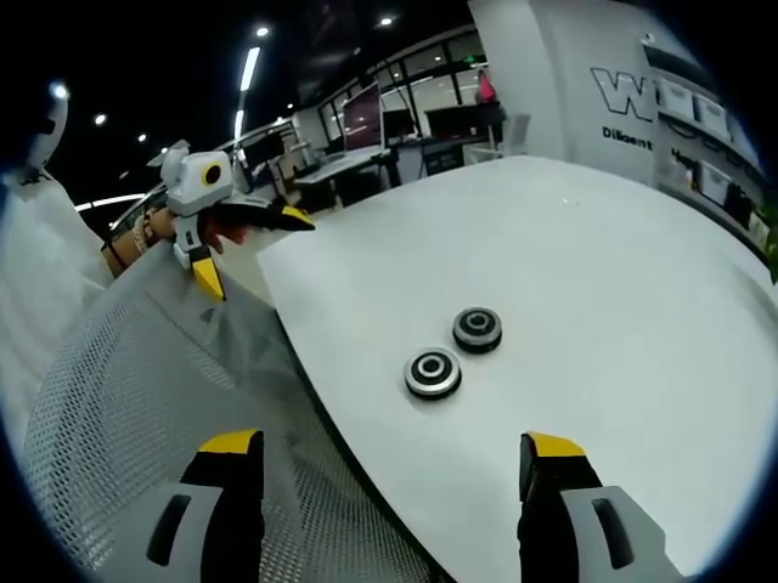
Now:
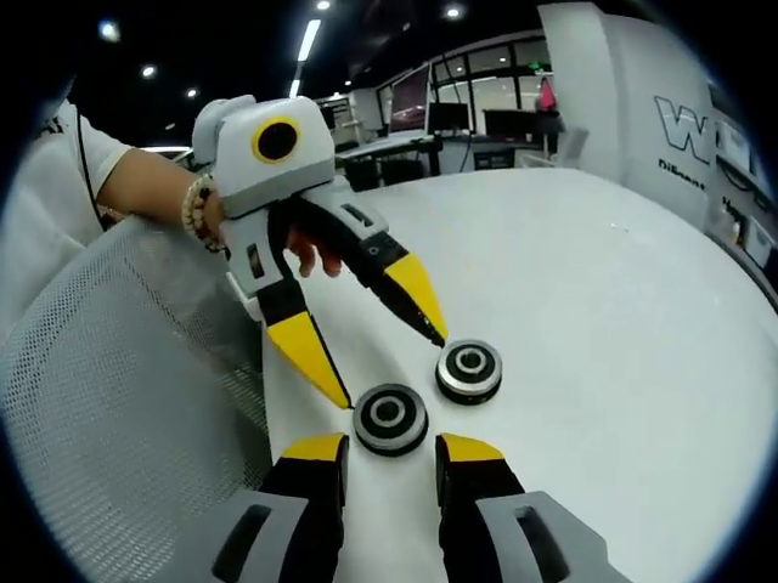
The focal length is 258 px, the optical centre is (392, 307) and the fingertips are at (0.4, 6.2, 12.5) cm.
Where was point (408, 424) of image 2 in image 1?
[447, 373]
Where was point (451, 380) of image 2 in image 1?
[465, 335]
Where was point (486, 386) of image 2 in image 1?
[492, 337]
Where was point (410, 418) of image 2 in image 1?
[448, 369]
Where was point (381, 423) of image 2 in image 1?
[427, 374]
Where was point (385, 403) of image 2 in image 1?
[428, 361]
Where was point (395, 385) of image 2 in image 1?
[429, 348]
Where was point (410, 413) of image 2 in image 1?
[447, 365]
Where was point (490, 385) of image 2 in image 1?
[494, 336]
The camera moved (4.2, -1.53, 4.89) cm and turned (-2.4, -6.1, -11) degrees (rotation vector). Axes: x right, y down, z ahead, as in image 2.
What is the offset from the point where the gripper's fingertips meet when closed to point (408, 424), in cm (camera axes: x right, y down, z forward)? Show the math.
Match in image 1: (447, 373)
Lens distortion: small
With the camera's turn undone = (447, 373) rotated by (2.4, 6.1, 11) degrees = (463, 375)
Disparity in x = 463 - 408 = 55 px
Pixels from centre = 463 - 392 = 71 px
Depth = (focal length * move right - pixels from centre * move ahead) / disparity = (258 * 4.2 - 71 * 4.89) / 55 = (1083.6 - 347.19) / 55 = 736.41 / 55 = 13.4 cm
Right of the camera: about 0.9 cm
Down from the camera: about 6.5 cm
Offset = (right, down, depth) - fingertips = (0.9, 6.5, 13.4) - (0.4, 6.2, 12.5) = (0.5, 0.3, 0.9) cm
Would the fingertips close on that exact spot? maybe
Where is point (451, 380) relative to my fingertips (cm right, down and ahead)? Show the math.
Match in image 1: (465, 335)
Lens distortion: small
With the camera's turn undone = (465, 335) rotated by (2.4, 6.1, 11) degrees = (489, 341)
Disparity in y = 341 - 380 = -39 px
Pixels from centre = 341 - 307 = 34 px
Depth = (focal length * move down - pixels from centre * move ahead) / disparity = (258 * (-1.53) - 34 * 4.89) / (-39) = (-394.74 - 166.26) / (-39) = -561 / (-39) = 14.4 cm
Right of the camera: about 3.5 cm
Down from the camera: about 4.3 cm
Offset = (right, down, depth) - fingertips = (3.5, 4.3, 14.4) - (0.4, 6.2, 12.5) = (3.1, -1.9, 1.9) cm
Would the fingertips close on that exact spot? no
